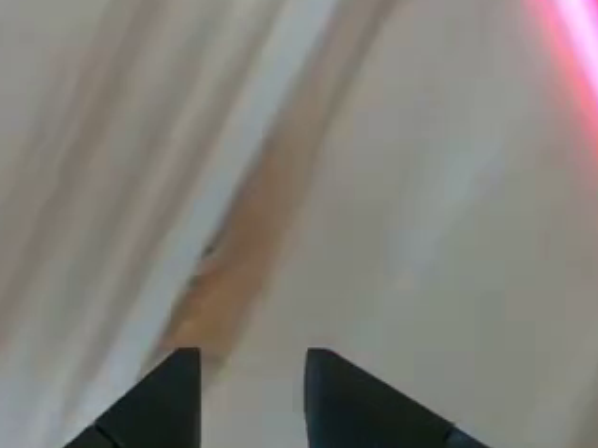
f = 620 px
Tell me how far into the scene point x=137, y=10 sits, measured from the camera. I need it in centimeters. Answer: 12.1 cm
Between point x=382, y=401 and point x=14, y=262, which is nearer the lens? Answer: Point x=382, y=401
I'm trying to figure out how much farther back point x=204, y=429 is than point x=116, y=428. Any idea (centimeters)? Answer: 6.3 cm
How far from the camera would you say point x=386, y=156 is (centimeters)? Answer: 13.6 cm
i need the depth for point x=0, y=280
I need it in centimeters. Answer: 11.9 cm
How far from point x=382, y=401 is point x=14, y=262 (centimeters)? Answer: 7.9 cm
How far off is point x=204, y=429 from point x=137, y=10 (centimeters)? Answer: 8.9 cm
